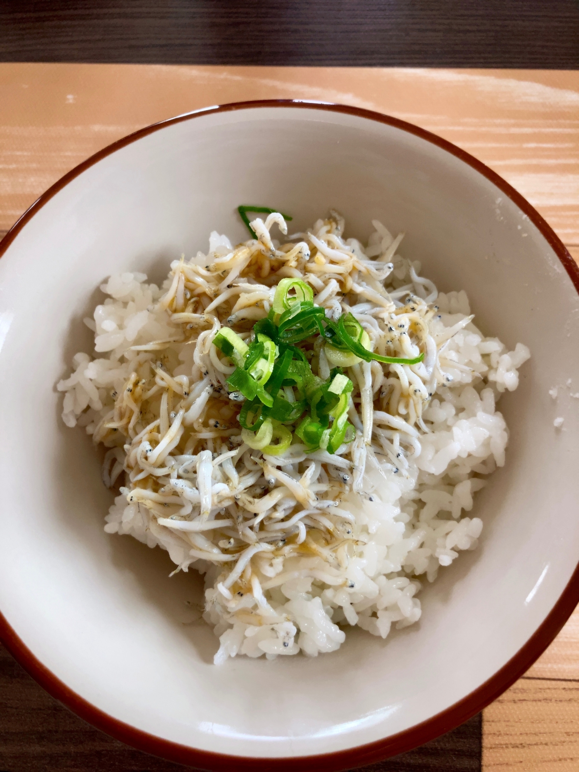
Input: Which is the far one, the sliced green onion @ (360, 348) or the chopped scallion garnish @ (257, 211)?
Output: That would be the chopped scallion garnish.
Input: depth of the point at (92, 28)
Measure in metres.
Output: About 0.27 m.
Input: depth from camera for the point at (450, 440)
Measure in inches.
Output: About 8 in from the camera.
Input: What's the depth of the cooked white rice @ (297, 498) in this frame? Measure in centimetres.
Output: Approximately 18 cm.
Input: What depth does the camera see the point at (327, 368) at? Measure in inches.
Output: It's roughly 7 in from the lens.
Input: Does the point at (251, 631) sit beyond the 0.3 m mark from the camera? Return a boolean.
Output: False
